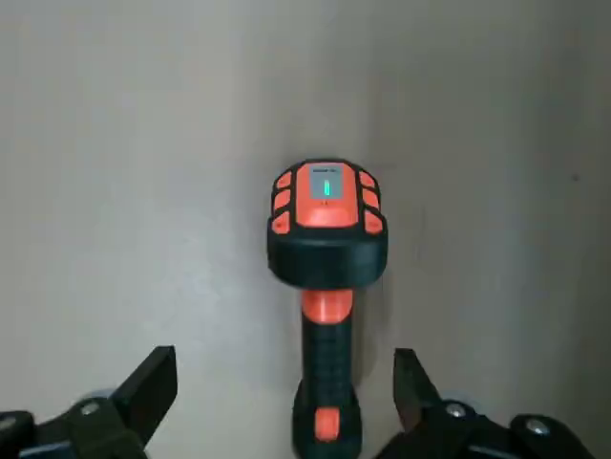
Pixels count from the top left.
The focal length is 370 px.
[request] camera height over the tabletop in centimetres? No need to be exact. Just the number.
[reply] 28
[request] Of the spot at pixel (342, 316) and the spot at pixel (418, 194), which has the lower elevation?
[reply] spot at pixel (418, 194)
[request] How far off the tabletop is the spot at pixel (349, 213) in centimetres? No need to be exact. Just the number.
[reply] 7
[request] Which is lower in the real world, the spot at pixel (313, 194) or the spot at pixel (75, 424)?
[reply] spot at pixel (313, 194)
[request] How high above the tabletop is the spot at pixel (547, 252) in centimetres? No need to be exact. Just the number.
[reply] 0
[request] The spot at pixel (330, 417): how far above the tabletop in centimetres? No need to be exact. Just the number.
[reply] 6
